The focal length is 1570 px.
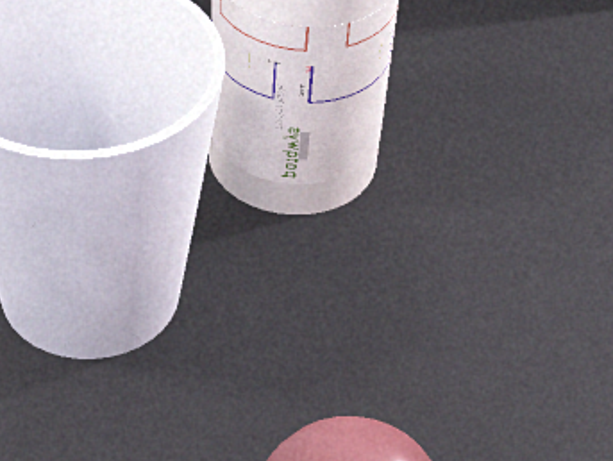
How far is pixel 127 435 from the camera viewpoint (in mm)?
486

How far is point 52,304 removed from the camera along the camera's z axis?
0.483 m

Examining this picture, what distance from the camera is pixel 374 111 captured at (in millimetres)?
543

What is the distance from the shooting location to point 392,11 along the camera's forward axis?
51.8 centimetres

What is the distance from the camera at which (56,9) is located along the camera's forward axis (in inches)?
19.25

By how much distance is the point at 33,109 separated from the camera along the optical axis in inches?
19.93

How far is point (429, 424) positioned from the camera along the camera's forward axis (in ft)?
1.629

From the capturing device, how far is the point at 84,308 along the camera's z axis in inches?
19.01
